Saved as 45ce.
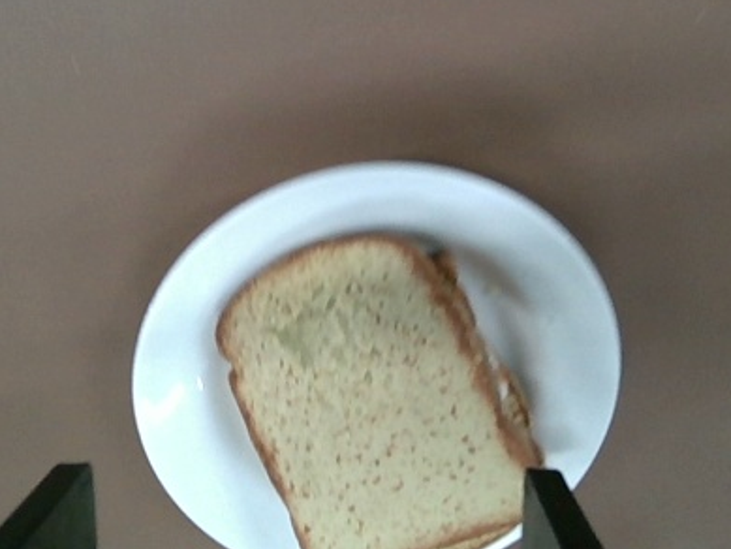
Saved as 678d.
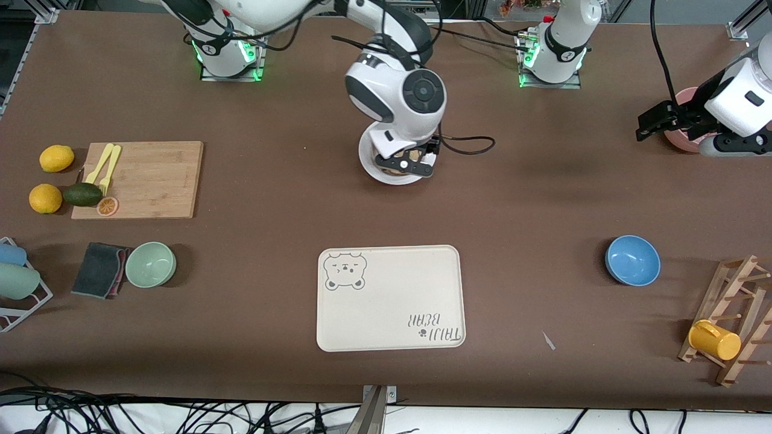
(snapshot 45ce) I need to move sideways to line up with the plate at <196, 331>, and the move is 0.06 meters to the left.
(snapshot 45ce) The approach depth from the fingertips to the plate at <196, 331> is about 0.16 meters.
